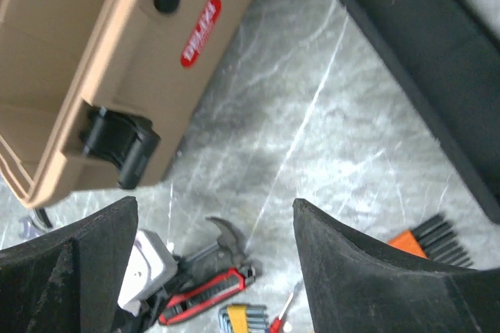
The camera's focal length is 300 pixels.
- If this photo were rotated a quarter turn anticlockwise, which part would the black latch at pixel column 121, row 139 end up in, bottom or top? Answer in JSON.
- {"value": "bottom"}
- If the image were displayed upside down on a monitor, which of the tool kit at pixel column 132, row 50 or the black latch would a viewer see further down the screen? Answer in JSON.
- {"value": "the tool kit"}
